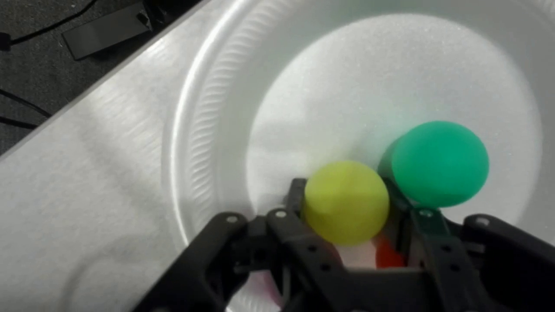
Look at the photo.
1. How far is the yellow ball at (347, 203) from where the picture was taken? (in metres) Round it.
Roughly 0.14 m.
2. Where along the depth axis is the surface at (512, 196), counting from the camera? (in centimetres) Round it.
Roughly 18 cm.
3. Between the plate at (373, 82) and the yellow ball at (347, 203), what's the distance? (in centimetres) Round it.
Roughly 6 cm.
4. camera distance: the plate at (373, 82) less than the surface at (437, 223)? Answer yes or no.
No.
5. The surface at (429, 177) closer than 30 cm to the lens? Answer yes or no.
Yes.
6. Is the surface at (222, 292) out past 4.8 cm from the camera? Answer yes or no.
Yes.
